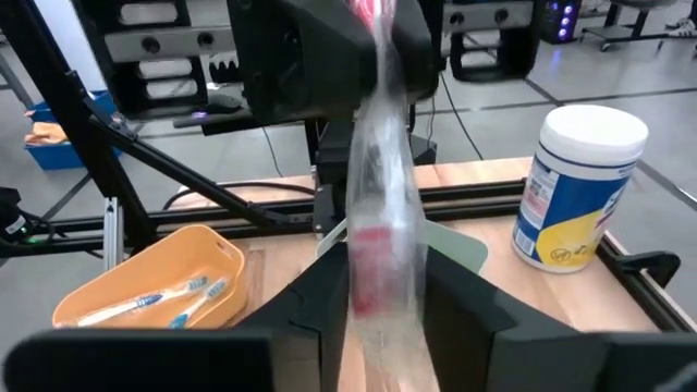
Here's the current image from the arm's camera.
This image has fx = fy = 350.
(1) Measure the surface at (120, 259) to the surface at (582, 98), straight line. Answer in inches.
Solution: About 132.0 inches
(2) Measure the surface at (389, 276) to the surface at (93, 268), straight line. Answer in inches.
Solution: About 88.8 inches
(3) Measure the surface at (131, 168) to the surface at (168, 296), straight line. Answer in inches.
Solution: About 102.8 inches
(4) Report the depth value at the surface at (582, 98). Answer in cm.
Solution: About 284.7 centimetres
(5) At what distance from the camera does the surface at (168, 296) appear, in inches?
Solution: About 19.4 inches
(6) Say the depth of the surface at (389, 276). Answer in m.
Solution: About 0.093 metres
